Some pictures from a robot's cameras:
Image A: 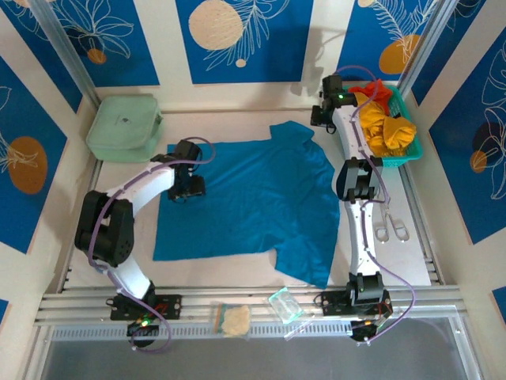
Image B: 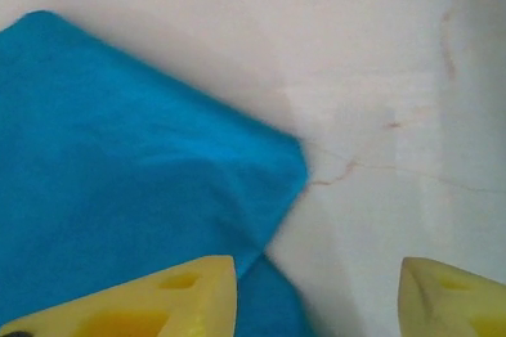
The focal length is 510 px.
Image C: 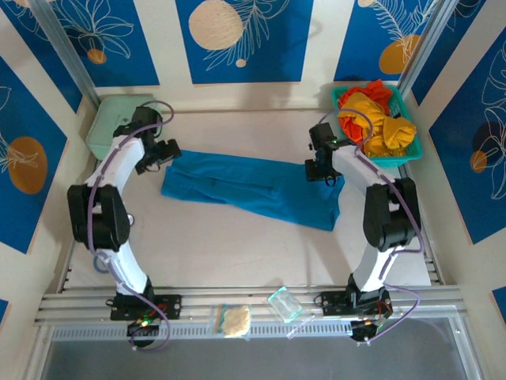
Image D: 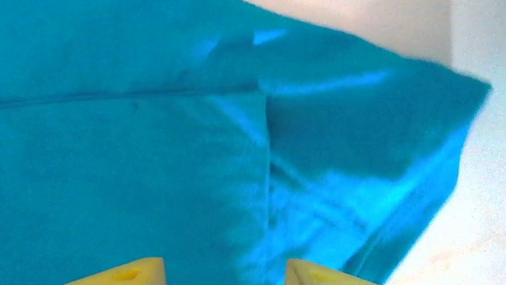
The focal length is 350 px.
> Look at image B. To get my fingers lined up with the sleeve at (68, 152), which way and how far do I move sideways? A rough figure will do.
9 cm to the left
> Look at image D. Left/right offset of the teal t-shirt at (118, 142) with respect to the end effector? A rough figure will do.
5 cm to the left
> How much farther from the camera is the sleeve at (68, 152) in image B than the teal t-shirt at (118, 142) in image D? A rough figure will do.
3 cm
